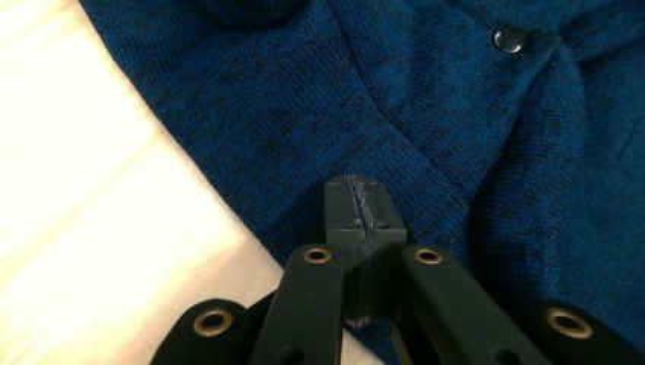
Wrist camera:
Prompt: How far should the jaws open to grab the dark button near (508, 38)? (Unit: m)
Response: 0.013

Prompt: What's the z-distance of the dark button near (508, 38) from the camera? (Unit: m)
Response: 0.137

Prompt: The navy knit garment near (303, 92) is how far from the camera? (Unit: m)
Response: 0.123

